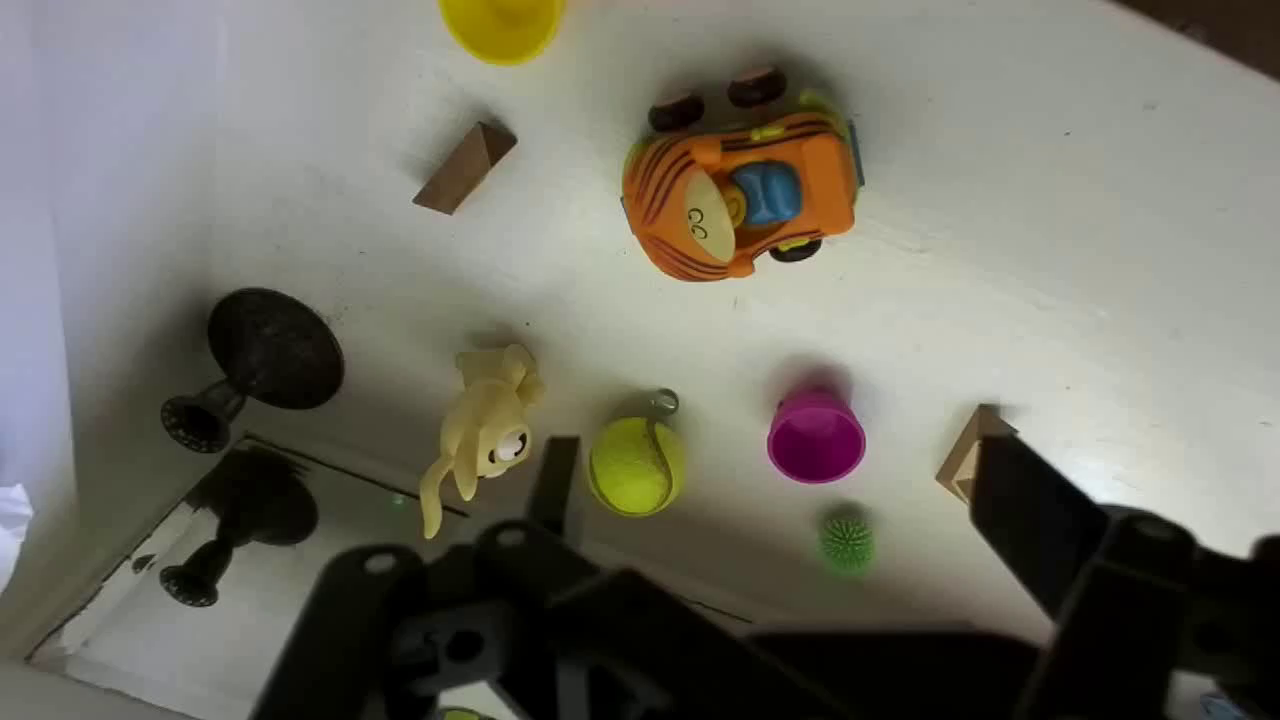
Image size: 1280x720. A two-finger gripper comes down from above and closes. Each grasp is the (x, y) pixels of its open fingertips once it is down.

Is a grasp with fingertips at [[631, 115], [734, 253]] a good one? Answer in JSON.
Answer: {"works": false, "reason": "finger_hits_object"}

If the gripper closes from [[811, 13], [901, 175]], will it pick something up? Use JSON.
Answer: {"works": false, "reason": "misses"}

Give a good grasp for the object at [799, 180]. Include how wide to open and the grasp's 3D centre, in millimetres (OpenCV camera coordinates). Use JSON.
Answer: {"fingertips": [[689, 111], [781, 261]], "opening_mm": 90, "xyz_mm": [46, -88, 368]}

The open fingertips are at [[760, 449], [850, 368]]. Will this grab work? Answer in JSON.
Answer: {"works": true}

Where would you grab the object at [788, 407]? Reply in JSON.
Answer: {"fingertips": [[752, 427], [877, 418]]}

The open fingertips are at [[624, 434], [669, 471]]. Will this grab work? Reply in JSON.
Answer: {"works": false, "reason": "too_narrow"}

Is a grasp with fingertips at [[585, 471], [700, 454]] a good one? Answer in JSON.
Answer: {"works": true}

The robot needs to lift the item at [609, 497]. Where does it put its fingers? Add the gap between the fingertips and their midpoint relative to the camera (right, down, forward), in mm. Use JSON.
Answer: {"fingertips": [[581, 445], [700, 472]], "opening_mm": 79, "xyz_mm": [-2, 61, 478]}

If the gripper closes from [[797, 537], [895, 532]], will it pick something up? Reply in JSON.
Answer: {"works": true}

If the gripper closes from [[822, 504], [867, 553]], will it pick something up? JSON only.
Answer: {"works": true}

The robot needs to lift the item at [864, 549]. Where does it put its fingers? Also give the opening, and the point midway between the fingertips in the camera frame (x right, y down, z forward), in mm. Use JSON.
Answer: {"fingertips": [[805, 531], [886, 525]], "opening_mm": 56, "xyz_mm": [141, 115, 517]}

